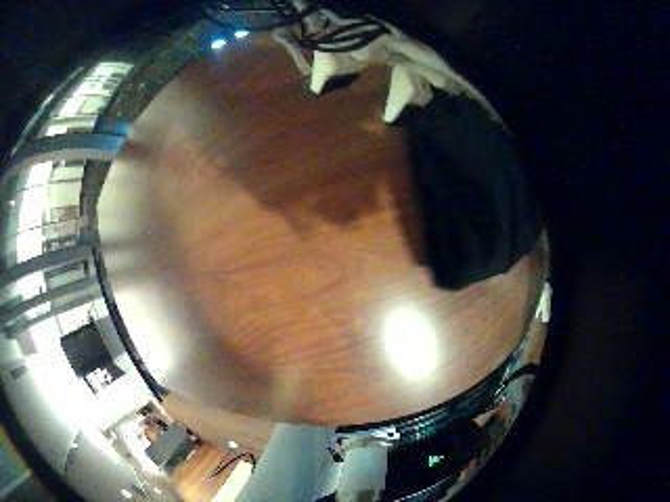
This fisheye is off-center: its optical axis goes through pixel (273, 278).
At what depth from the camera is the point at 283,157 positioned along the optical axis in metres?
0.097

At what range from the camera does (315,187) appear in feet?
0.314

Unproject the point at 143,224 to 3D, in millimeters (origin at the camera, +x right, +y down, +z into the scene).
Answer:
(-187, -78, 179)

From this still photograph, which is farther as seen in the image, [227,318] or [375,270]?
[227,318]

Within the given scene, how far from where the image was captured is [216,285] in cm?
14.8

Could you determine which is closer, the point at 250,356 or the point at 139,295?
the point at 250,356

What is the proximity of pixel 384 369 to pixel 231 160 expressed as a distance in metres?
0.224

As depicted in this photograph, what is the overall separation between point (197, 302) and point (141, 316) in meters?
0.204

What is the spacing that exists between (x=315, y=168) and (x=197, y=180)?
4.33 inches

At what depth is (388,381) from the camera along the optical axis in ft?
0.349

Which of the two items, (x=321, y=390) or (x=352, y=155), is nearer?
(x=352, y=155)

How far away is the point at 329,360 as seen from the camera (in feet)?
0.403

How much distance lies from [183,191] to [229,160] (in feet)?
0.207

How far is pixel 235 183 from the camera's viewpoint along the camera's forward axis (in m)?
0.115

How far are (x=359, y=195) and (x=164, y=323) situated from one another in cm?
28.7

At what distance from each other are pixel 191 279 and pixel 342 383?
188mm

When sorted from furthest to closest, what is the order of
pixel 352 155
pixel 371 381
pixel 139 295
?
pixel 139 295
pixel 371 381
pixel 352 155

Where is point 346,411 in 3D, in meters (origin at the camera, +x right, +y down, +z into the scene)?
(0.082, 0.148, 0.130)

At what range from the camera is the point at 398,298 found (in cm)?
9.2

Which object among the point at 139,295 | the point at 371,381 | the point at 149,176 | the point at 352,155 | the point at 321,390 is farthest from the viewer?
the point at 139,295

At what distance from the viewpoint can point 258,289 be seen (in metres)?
0.131

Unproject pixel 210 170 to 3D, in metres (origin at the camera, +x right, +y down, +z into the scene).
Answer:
(-0.058, -0.100, 0.121)

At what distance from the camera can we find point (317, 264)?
0.356 feet
